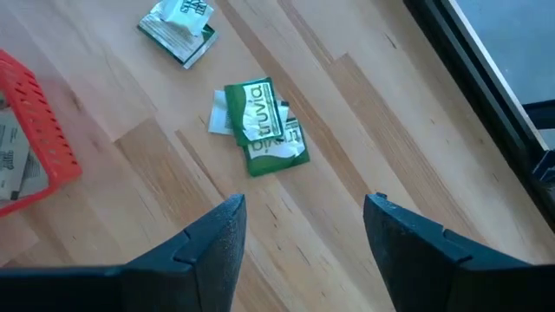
To crop the white packet at (187, 13) out of the photo while keeping the green packet marked truvia at (274, 155), which edge should you trim from: bottom or top?
Answer:
top
Were the white packet at (187, 13) and the green packet marked truvia at (274, 155) swapped, would the camera then see the green packet marked truvia at (274, 155) to the right or left of the white packet at (187, 13)?
Answer:
left
Is the gripper's horizontal pixel coordinate larger or smaller than the white packet at (187, 13)'s, when x is measured from the right edge of the camera image?
Answer:
smaller
